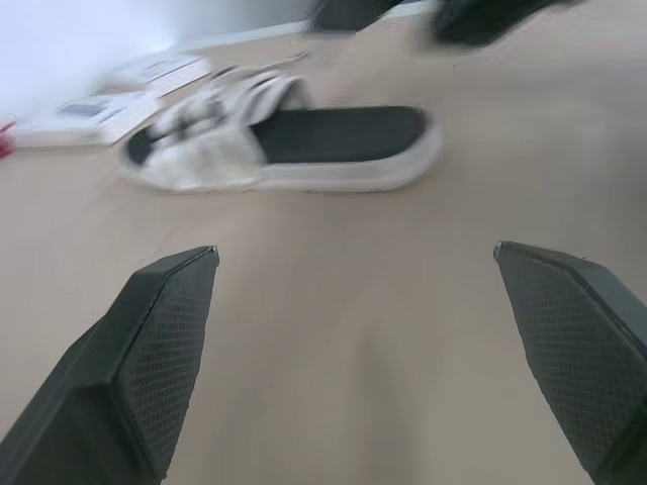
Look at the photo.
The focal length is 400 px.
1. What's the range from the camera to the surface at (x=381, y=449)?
~14.4 centimetres
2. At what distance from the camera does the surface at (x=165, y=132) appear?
~31.1 centimetres
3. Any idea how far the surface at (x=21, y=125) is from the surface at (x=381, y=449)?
~61.4 centimetres
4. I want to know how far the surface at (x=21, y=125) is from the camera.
~52.1 centimetres
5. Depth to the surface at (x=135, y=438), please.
~6.0 centimetres
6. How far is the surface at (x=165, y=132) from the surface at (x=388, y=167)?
~17.9 centimetres
